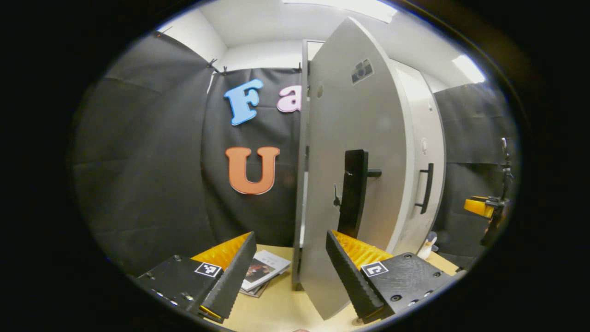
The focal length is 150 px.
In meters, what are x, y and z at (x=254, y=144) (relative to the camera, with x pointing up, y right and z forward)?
(0.169, -0.248, 0.879)

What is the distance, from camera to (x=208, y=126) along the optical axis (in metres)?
0.83

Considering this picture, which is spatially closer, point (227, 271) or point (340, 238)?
point (227, 271)

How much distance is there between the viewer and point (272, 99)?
881 mm

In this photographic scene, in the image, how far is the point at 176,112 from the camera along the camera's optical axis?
54.0cm

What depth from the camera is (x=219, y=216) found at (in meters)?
0.87

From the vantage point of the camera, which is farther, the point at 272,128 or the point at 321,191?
the point at 272,128

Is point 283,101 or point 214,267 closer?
point 214,267

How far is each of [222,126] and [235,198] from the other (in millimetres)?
541

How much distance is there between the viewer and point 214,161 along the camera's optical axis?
84.7 centimetres

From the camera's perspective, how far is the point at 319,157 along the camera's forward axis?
307 mm

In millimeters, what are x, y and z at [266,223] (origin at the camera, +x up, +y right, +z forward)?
(-411, -185, 903)

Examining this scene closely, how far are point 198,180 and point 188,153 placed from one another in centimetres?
20.0

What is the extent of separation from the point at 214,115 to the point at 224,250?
1.01 metres

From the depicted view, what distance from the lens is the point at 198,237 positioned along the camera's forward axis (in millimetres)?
673

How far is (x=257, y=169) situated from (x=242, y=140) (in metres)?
0.23

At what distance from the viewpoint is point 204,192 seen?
2.796 feet

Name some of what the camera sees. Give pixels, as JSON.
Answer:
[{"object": "cabinet", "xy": [350, 138]}, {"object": "pale wooden tabletop", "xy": [276, 309]}]
